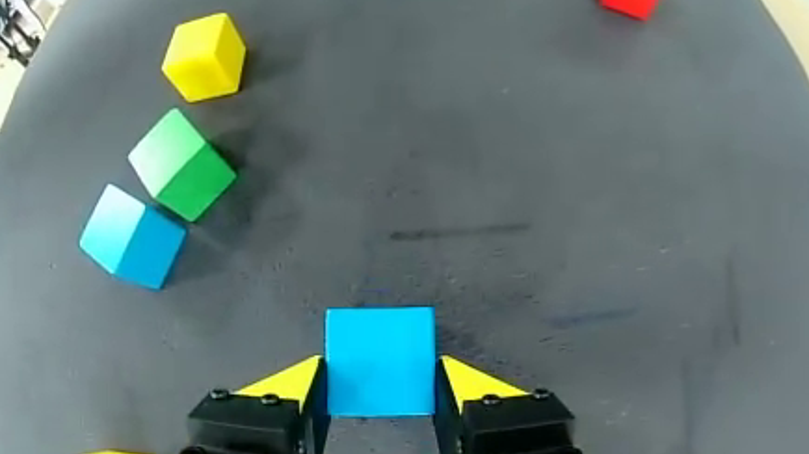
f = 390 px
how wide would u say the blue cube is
0.029 m
